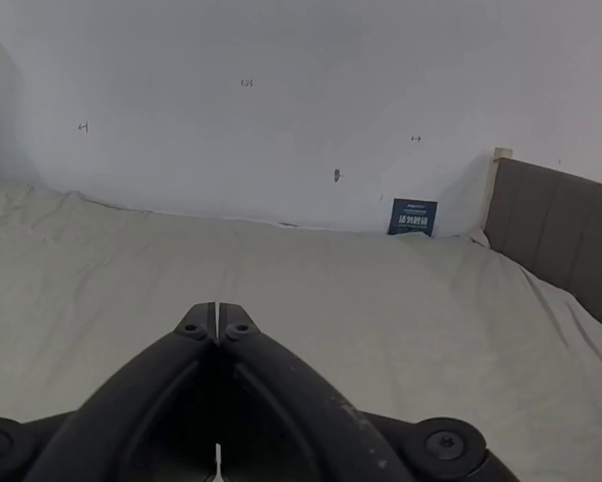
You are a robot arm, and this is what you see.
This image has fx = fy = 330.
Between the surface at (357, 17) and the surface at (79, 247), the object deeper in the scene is the surface at (357, 17).
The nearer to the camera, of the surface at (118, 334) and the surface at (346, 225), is the surface at (118, 334).
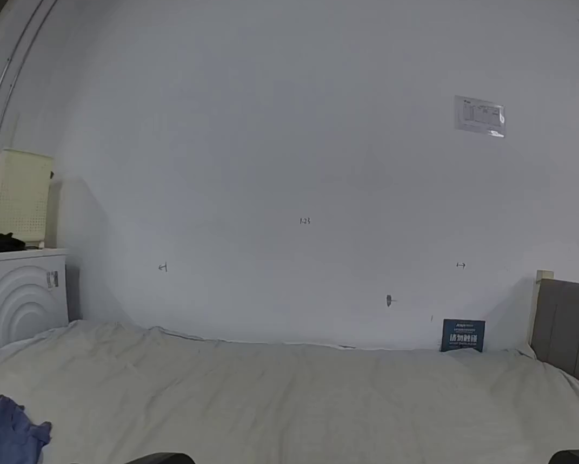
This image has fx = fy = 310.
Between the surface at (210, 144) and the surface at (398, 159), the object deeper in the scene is the surface at (210, 144).
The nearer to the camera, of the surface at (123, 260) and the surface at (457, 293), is the surface at (457, 293).
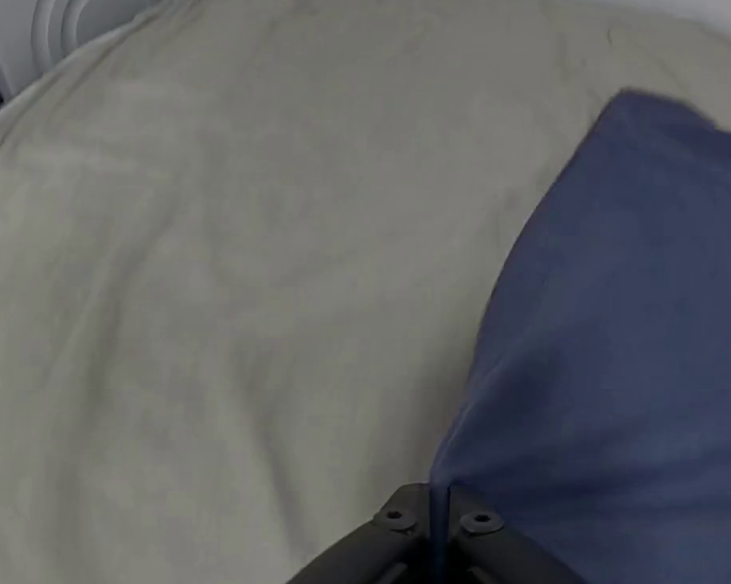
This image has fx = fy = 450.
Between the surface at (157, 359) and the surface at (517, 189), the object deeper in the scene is the surface at (517, 189).
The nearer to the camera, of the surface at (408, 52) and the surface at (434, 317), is the surface at (434, 317).
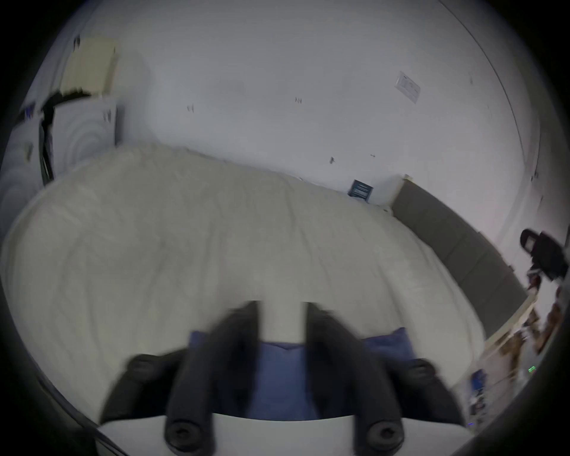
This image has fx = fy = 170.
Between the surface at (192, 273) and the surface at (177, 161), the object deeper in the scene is the surface at (177, 161).
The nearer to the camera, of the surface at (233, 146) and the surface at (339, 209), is the surface at (339, 209).
